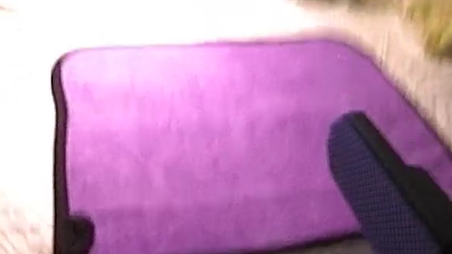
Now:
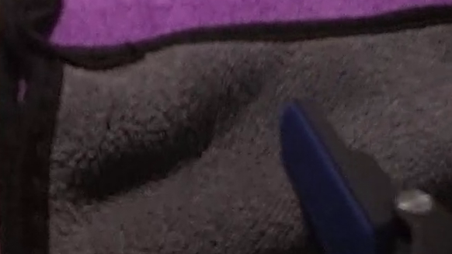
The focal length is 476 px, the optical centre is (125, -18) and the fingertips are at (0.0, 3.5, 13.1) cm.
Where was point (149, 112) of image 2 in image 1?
out of view
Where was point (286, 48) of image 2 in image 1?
out of view
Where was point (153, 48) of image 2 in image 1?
out of view
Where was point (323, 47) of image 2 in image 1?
out of view
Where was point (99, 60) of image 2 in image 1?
out of view
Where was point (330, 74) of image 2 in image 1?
out of view
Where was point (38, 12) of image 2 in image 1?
[79, 244]
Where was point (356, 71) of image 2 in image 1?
out of view
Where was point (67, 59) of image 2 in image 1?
out of view
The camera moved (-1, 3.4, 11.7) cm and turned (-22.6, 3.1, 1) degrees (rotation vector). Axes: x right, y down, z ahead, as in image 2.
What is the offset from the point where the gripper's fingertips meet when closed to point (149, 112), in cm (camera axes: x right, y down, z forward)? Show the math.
Match in image 1: out of view, so can't triangulate
Depth by eye ≈ 12.3 cm
Right of the camera = (x − centre x) × depth / focal length = (149 − 125) × 12.3 / 476 = 0.6 cm
Down from the camera = (y − centre y) × depth / focal length = (112 − (-18)) × 12.3 / 476 = 3.4 cm
Offset = (right, down, depth) − fingertips = (0.6, 3.4, 12.3) − (0.0, 3.5, 13.1) = (0.6, -0.1, -0.8) cm
Between the fingers? yes
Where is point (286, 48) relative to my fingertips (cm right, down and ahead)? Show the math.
Match in image 1: out of view, so can't triangulate
Depth by eye ≈ 14.4 cm
Right of the camera ≈ 5.1 cm
Down from the camera ≈ 2.1 cm
Offset = (right, down, depth) − fingertips = (5.1, 2.1, 14.4) − (0.0, 3.5, 13.1) = (5.1, -1.4, 1.3) cm
Between the fingers? no
